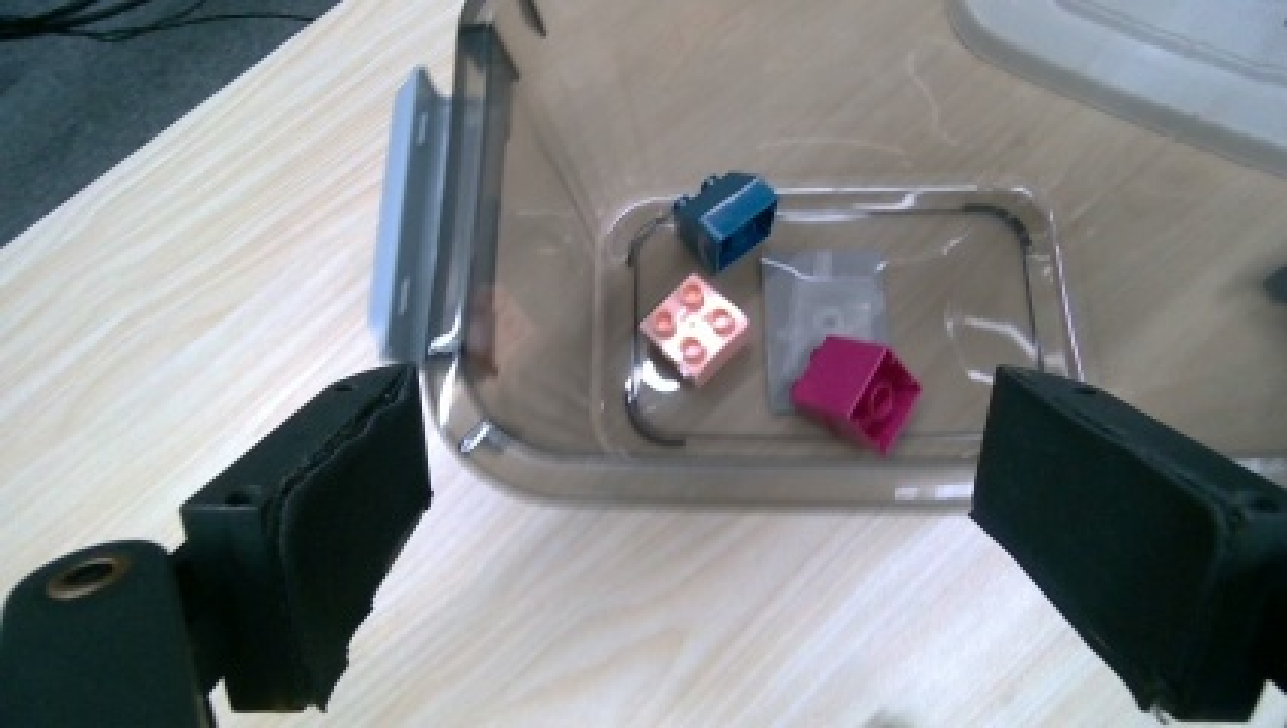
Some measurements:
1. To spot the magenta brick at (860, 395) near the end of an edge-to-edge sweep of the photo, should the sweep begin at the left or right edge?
Left
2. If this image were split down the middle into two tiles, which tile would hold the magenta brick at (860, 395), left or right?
Right
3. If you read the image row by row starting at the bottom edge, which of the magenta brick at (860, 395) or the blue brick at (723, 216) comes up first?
The magenta brick
